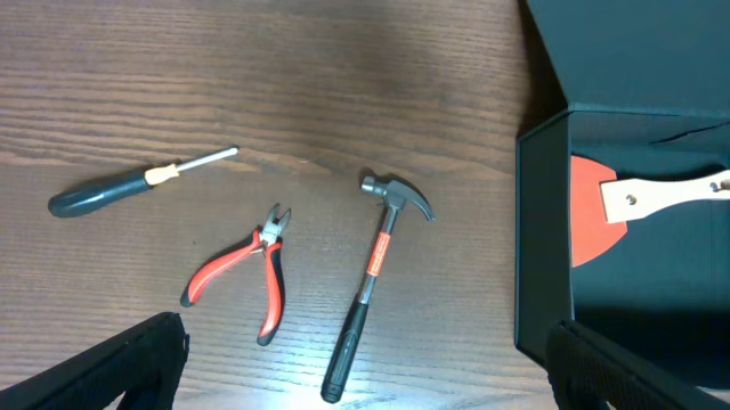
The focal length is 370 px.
If the photo is rotated 180 degrees, on which side of the hammer at (396, 194) does the red-handled pliers at (262, 240) appear, left or right? -> Right
For an observer opposite the camera and looking at it, does the red-handled pliers at (262, 240) appear to the right of the screwdriver at (89, 197)? -> No
If a tool sweeps the screwdriver at (89, 197) leftward in the camera image, does the screwdriver at (89, 197) get closer to the hammer at (396, 194)? -> No
